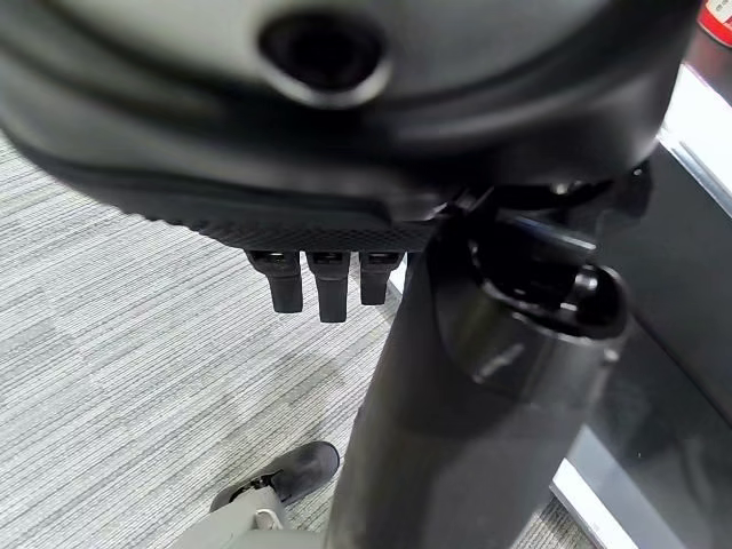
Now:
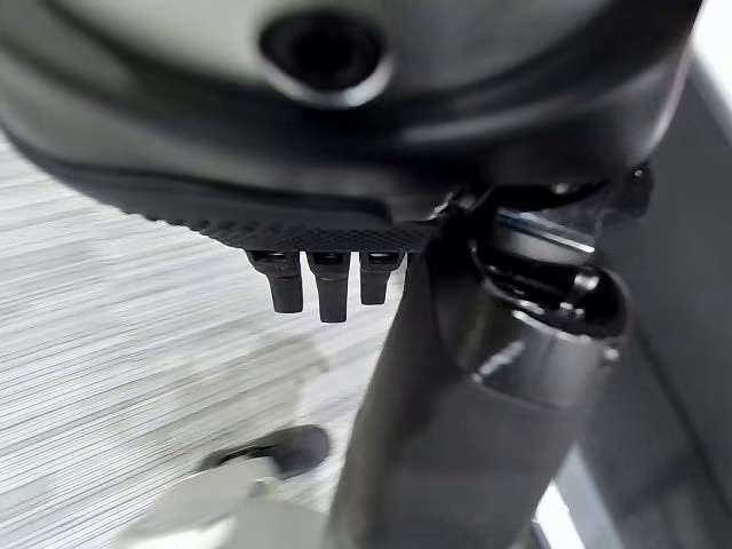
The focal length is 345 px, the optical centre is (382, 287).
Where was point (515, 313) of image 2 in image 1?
on the gripper
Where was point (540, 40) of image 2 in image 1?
on the gripper
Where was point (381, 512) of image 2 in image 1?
on the gripper
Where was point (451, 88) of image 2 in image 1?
on the gripper
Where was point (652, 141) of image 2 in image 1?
on the gripper
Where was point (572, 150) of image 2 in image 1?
on the gripper
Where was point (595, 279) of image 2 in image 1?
on the gripper
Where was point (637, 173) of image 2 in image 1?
on the gripper
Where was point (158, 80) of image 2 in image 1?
on the gripper
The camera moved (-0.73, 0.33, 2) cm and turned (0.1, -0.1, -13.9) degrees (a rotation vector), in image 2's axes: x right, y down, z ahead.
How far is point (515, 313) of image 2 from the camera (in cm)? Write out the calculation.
Match in image 1: it moves with the camera, so can't triangulate
Depth by eye ≈ 6.2 cm
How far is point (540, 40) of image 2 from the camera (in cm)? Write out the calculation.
Match in image 1: it moves with the camera, so can't triangulate
Depth by eye ≈ 4.3 cm
